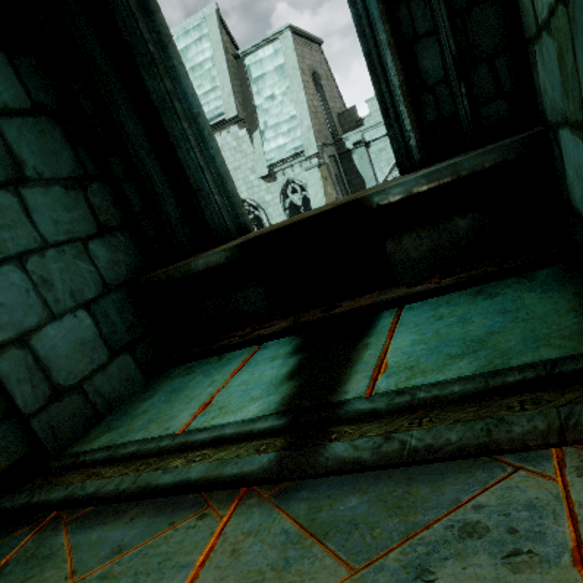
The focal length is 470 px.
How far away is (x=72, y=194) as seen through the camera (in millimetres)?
3643

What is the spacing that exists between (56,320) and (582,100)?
10.0 feet

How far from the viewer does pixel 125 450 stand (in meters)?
2.52

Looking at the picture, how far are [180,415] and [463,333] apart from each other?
1.64 metres

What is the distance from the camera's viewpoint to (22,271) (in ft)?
10.1

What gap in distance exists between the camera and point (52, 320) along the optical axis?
3137 mm

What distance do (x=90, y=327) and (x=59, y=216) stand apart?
0.79 metres

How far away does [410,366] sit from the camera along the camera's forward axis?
211cm

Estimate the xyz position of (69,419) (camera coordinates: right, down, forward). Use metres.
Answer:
(-1.40, 0.83, 3.00)

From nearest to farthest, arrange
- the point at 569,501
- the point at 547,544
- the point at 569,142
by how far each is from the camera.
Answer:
1. the point at 547,544
2. the point at 569,501
3. the point at 569,142

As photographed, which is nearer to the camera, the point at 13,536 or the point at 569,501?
the point at 569,501

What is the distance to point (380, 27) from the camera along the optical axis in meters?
3.13

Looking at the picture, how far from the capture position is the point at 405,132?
3285 mm

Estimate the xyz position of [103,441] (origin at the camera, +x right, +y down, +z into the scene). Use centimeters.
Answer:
(-112, 91, 279)

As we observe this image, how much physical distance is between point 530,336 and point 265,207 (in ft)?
89.5

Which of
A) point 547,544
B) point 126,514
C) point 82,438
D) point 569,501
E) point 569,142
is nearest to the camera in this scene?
point 547,544

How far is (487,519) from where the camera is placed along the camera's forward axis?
1.14m

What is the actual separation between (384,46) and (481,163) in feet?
3.43

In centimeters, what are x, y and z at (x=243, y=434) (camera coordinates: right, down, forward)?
(-22, 67, 213)

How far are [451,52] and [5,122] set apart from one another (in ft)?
9.26

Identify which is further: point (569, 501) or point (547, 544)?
point (569, 501)

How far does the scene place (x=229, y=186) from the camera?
3951 millimetres

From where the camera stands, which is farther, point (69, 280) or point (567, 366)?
point (69, 280)
